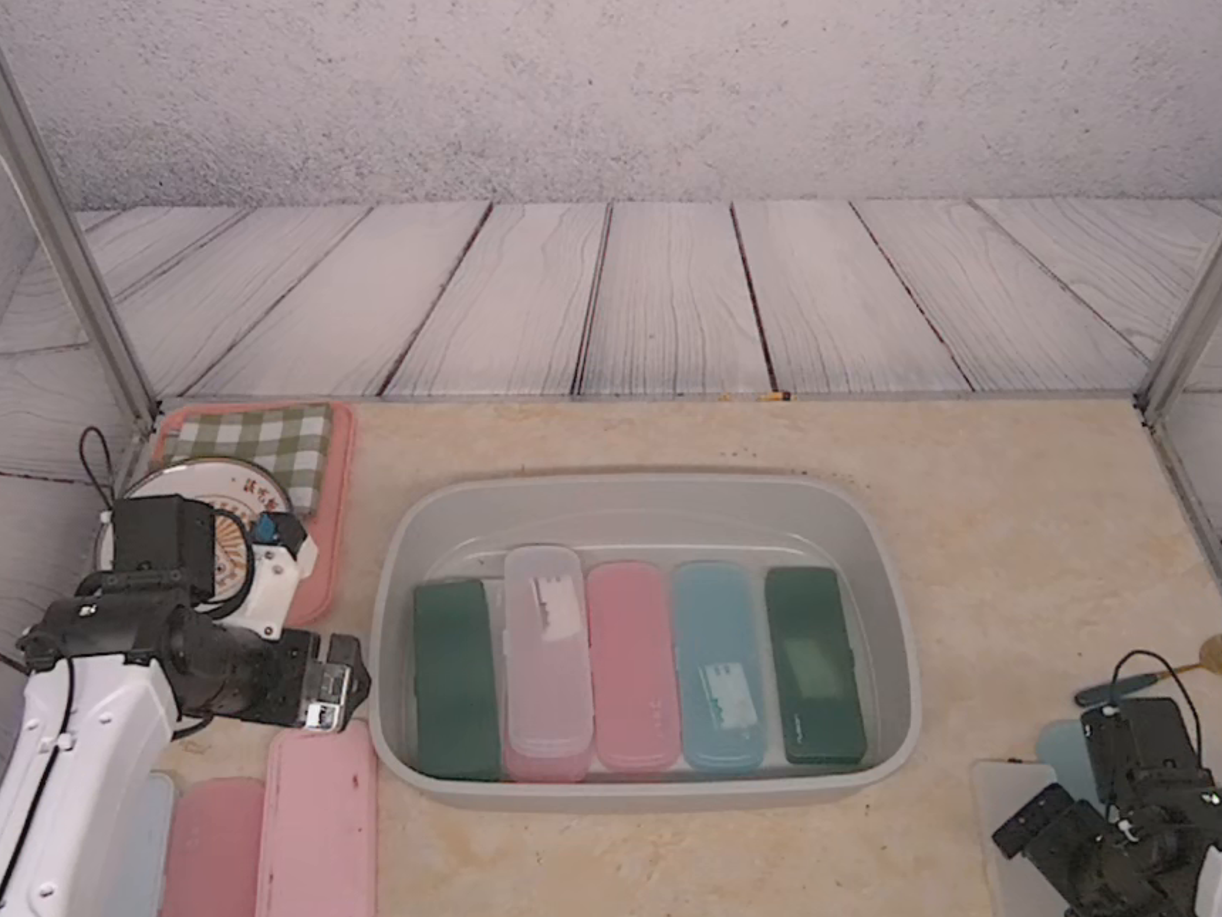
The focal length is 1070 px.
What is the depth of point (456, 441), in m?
1.211
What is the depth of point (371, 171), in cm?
105.6
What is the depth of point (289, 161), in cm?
104.3
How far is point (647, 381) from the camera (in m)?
1.257
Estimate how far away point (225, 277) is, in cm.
114.4
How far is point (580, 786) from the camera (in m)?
0.928
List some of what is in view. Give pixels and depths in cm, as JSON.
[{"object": "green checkered cloth", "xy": [293, 445], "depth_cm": 117.5}, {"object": "pink plastic tray", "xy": [341, 422], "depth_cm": 120.8}, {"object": "round patterned ceramic plate", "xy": [232, 491], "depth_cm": 112.1}]
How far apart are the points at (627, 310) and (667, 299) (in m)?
0.046
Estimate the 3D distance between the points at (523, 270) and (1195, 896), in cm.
81.4
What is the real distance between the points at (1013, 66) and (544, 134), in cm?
43.2
